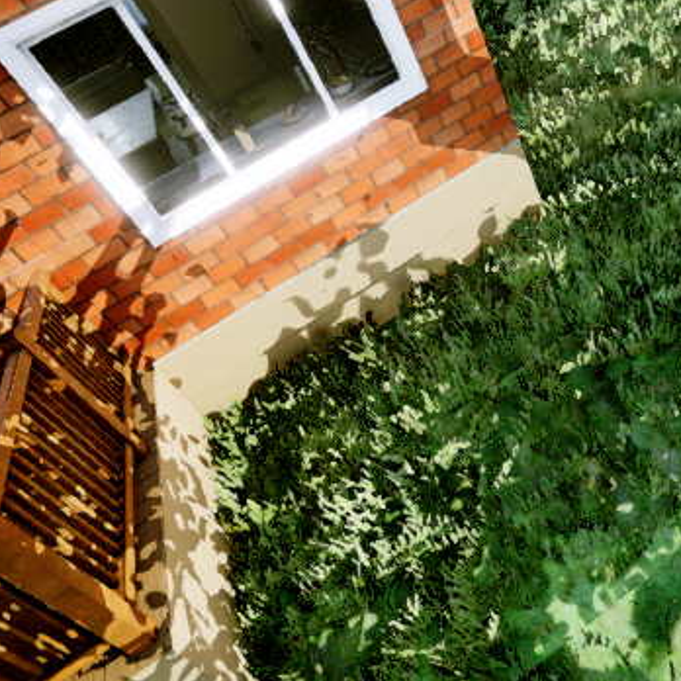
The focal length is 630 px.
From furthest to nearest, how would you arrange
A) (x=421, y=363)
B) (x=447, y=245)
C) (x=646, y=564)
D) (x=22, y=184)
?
(x=447, y=245) > (x=421, y=363) > (x=22, y=184) > (x=646, y=564)

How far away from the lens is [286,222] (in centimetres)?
419

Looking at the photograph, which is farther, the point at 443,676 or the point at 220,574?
the point at 220,574

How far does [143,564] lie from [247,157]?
7.57 feet

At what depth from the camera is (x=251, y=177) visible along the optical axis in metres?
3.94

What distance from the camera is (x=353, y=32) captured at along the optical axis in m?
5.02

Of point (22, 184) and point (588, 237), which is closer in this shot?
point (22, 184)

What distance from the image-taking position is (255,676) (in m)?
3.45

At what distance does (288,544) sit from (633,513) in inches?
76.0

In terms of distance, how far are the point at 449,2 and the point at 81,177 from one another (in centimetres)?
244

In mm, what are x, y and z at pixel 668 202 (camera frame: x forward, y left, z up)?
(3978, -2279, 947)

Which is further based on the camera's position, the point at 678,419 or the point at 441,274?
the point at 441,274

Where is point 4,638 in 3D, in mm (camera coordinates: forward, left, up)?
(3424, 1479, -1300)

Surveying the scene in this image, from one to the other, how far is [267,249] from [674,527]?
2.86 meters

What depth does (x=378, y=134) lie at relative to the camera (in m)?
4.02

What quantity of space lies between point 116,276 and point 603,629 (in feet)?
10.7

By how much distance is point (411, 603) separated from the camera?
10.6 ft

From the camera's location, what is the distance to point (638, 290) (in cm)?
373

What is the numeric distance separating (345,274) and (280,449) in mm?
1243

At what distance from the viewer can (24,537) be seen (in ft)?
8.40

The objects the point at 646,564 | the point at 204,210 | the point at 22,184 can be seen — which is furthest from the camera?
the point at 204,210

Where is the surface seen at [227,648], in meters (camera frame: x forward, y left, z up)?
(3.36, 0.49, -1.40)

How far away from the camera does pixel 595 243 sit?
13.7 ft
